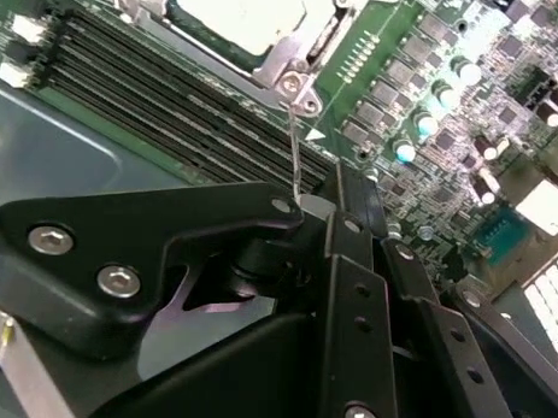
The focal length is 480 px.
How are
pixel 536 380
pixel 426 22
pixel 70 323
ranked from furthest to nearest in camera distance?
1. pixel 426 22
2. pixel 536 380
3. pixel 70 323

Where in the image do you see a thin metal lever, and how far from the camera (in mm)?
(294,142), 216 mm

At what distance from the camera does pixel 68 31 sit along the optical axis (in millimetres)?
200

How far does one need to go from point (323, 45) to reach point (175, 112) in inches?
2.82

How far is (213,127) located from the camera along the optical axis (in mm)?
218

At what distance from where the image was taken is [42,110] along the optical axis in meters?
0.217

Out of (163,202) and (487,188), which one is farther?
(487,188)

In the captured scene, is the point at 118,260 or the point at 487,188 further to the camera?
the point at 487,188

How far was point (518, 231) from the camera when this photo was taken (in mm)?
219

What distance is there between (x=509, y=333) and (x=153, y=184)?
0.546 feet

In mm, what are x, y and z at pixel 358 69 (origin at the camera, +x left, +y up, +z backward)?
(-34, 59, -200)

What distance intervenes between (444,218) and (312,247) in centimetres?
14.0

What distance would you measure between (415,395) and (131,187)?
0.554 ft

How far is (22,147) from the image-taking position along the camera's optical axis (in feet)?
0.714

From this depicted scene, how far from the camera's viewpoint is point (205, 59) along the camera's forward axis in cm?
20.3

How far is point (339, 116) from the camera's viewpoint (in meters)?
0.212

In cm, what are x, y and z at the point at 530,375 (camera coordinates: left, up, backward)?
(-5.3, -3.5, -9.6)

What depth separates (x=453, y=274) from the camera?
22.7cm
